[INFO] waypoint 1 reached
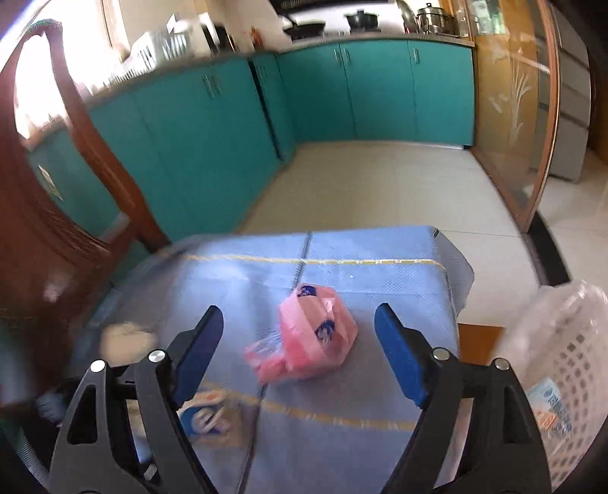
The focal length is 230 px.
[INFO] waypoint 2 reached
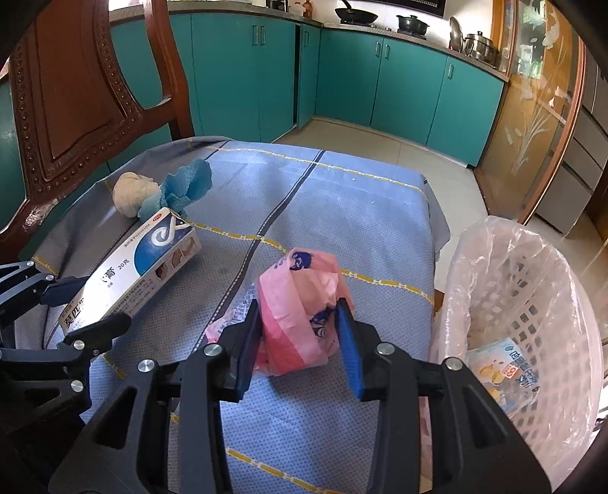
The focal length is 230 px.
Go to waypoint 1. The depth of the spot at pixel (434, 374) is 6.1 cm.
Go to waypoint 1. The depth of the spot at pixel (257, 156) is 110.2 cm.
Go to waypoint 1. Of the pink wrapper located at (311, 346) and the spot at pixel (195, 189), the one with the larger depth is the spot at pixel (195, 189).
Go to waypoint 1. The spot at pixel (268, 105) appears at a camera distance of 112.6 cm.
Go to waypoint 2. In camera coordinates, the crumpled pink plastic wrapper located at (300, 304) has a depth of 10.1 cm.
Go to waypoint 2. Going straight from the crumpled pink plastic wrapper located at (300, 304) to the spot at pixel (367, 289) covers 8.6 cm.
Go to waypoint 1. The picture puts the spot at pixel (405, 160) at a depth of 121.9 cm.
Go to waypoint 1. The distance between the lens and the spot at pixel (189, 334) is 8.0 cm.
